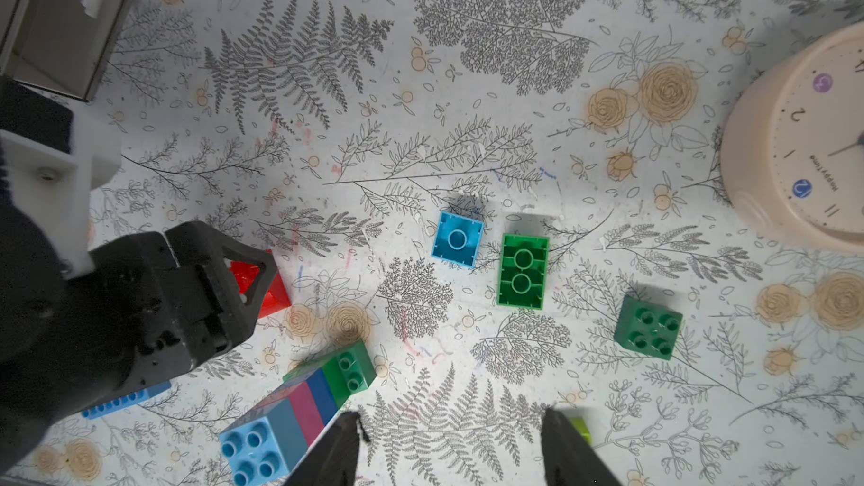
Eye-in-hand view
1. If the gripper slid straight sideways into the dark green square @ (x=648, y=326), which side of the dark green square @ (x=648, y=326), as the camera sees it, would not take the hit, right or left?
right
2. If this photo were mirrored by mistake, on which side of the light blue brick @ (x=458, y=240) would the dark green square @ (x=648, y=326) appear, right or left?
left
